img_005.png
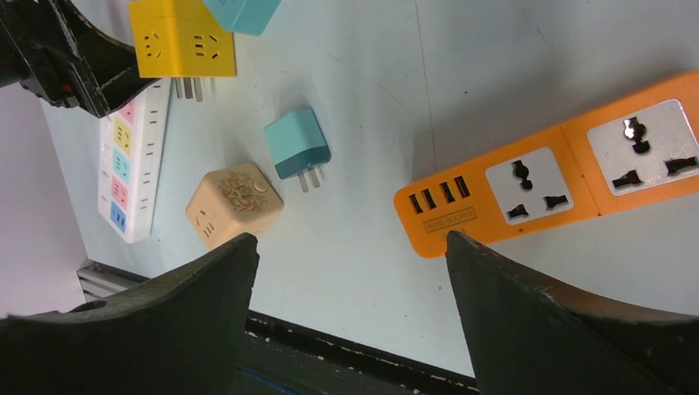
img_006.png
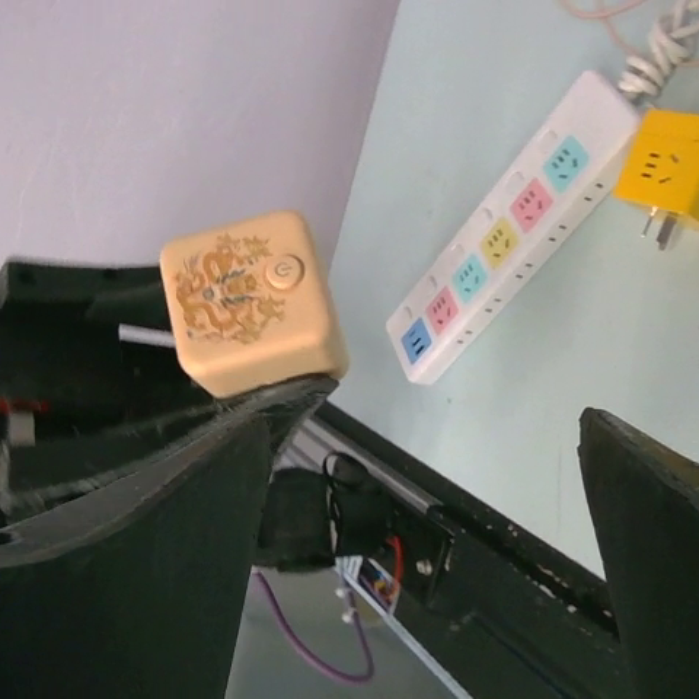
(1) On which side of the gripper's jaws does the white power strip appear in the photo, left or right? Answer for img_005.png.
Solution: left
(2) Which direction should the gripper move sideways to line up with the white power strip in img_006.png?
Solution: right
